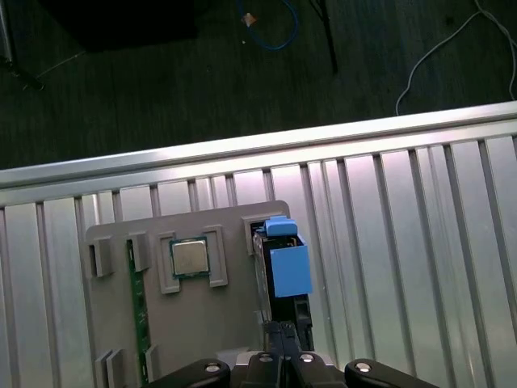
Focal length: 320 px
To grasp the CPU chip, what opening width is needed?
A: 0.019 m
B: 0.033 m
B
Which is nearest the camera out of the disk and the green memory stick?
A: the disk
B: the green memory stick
A
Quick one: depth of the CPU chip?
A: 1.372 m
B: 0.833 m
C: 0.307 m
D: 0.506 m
C
